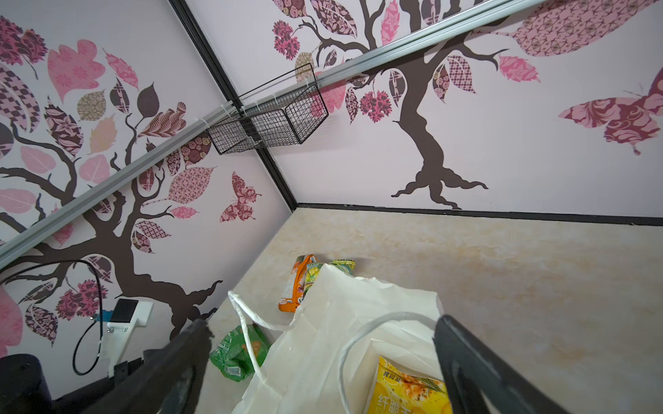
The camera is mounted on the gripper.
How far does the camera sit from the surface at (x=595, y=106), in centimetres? 43.2 cm
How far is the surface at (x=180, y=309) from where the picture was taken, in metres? 0.711 m
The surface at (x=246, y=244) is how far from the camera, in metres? 0.881 m
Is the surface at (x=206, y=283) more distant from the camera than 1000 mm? No
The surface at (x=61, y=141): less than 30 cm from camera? No
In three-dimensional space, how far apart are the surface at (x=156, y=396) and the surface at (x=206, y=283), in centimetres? 81.9 cm
